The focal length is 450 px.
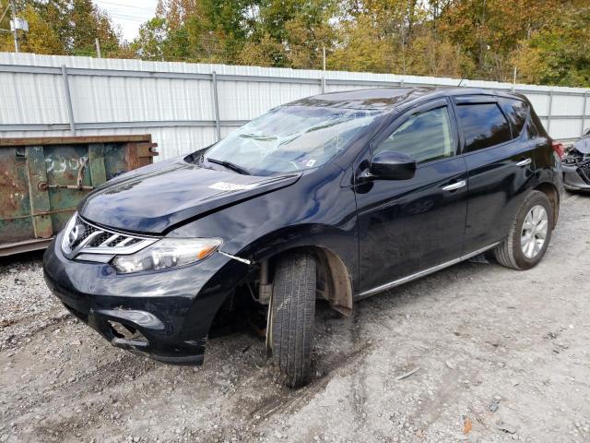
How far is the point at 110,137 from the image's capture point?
4875mm

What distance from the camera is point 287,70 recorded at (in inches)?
440

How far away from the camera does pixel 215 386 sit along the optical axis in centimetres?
261

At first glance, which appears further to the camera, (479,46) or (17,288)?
(479,46)

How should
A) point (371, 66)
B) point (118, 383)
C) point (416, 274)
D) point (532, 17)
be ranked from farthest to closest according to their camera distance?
point (532, 17) > point (371, 66) > point (416, 274) > point (118, 383)

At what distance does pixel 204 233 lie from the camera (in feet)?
7.29

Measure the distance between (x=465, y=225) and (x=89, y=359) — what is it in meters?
2.84

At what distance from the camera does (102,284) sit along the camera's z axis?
217 centimetres

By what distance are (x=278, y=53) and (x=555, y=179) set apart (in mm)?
23803

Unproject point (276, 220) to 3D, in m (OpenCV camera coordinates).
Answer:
(-0.10, -0.01, 2.38)

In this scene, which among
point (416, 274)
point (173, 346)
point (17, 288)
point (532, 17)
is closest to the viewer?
point (173, 346)

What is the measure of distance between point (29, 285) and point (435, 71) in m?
24.0

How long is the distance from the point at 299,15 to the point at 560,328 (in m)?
25.2

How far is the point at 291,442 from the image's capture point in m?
2.15

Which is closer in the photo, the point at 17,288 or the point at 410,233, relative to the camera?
the point at 410,233

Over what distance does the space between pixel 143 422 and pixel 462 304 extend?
8.34 feet

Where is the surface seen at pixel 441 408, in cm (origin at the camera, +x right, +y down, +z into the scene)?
(78, 99, 238)

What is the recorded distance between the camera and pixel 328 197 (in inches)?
103

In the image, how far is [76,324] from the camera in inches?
132

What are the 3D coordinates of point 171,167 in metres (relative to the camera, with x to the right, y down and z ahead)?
(-0.91, -0.40, 3.30)

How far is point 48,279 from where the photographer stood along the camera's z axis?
2.54m

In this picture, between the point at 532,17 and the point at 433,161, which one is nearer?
the point at 433,161

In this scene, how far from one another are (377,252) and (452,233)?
2.76 feet
